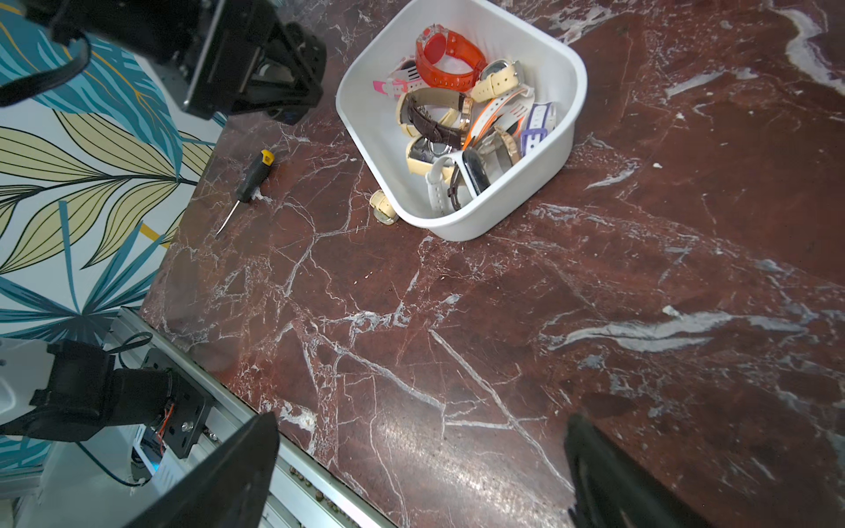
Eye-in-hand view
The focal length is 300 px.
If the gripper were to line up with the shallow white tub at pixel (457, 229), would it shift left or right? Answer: Right
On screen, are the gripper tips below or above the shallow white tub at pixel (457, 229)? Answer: Below
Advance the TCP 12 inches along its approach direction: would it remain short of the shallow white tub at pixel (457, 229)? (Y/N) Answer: N
